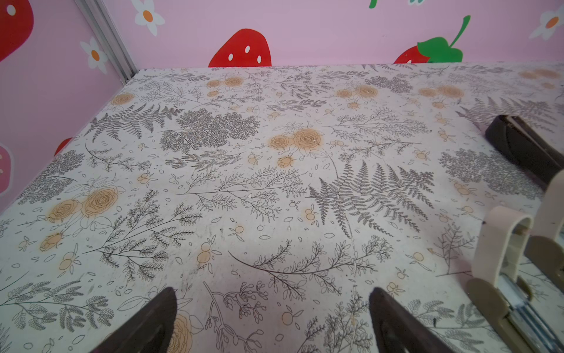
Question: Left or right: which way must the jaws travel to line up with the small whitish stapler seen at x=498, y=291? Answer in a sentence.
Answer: Measured against the claw, the small whitish stapler seen at x=498, y=291 lies right.

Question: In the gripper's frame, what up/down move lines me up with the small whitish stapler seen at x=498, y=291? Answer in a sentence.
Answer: The TCP, moving up or down in gripper coordinates to center on the small whitish stapler seen at x=498, y=291, needs to go 45mm down.

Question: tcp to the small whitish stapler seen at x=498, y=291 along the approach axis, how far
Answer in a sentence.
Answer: The remaining forward travel before the fingers are even with the small whitish stapler seen at x=498, y=291 is 36mm.

